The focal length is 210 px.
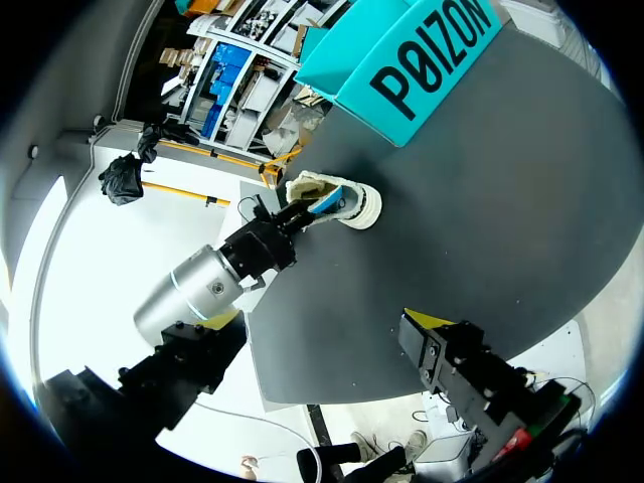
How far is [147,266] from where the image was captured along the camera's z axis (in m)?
1.21

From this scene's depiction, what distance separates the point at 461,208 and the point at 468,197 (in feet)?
0.06

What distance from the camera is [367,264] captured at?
347 mm

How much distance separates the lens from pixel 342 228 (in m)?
0.41

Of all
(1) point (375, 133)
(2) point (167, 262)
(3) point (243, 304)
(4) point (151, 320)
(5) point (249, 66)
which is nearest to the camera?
(4) point (151, 320)

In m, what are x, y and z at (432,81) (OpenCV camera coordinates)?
(0.165, -0.243, 0.224)

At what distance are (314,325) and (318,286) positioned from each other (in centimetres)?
8.8

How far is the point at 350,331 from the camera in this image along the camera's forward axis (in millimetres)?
349

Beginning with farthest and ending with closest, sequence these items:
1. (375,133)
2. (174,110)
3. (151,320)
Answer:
(174,110)
(375,133)
(151,320)

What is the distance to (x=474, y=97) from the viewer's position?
0.683ft

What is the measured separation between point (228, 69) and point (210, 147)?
0.90 m

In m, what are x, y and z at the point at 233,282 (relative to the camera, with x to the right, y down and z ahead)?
(-0.127, 0.060, 0.277)

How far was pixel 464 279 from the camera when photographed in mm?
215

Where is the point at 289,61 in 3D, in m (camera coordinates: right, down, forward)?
(-0.329, -1.682, 1.460)

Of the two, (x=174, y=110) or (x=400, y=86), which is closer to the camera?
(x=400, y=86)

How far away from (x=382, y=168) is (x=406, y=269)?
181 millimetres

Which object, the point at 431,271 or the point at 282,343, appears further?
the point at 282,343

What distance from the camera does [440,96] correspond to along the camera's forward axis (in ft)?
0.81

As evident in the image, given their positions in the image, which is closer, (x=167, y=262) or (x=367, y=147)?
(x=367, y=147)

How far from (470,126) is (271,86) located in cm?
214.0

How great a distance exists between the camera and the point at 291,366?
0.48 meters

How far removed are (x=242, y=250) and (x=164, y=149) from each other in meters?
2.21

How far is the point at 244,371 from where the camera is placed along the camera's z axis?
1.20 meters
